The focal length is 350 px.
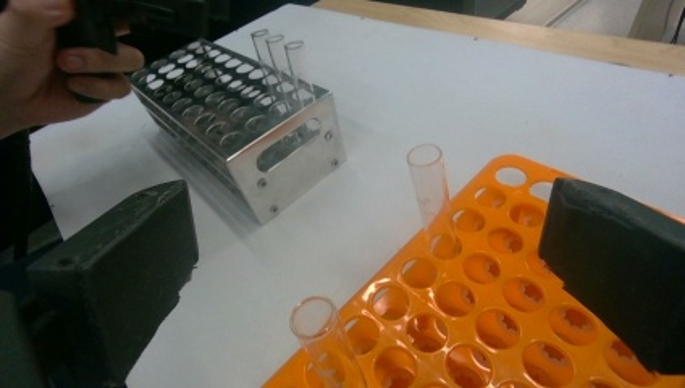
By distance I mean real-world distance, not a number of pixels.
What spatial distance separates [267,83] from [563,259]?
0.279 metres

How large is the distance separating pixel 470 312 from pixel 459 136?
0.200 metres

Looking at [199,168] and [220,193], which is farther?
[199,168]

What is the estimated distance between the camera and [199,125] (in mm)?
284

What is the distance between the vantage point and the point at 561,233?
0.080m

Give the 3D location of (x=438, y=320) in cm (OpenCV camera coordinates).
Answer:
(4.6, 6.1, 16.7)

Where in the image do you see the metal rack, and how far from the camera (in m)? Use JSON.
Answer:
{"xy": [243, 122], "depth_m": 0.273}

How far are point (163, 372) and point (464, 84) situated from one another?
0.375m

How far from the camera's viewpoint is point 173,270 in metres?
0.076

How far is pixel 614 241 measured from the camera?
68 mm

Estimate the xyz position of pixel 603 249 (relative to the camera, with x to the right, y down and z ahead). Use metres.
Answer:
(0.053, 0.011, 0.071)

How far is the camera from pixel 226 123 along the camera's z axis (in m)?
0.277

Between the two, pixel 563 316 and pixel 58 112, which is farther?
pixel 58 112

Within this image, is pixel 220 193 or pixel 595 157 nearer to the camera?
pixel 595 157

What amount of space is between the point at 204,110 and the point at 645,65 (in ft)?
1.501

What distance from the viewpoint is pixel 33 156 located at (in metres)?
0.450

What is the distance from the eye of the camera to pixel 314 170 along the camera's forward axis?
12.14 inches

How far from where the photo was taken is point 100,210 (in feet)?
1.145
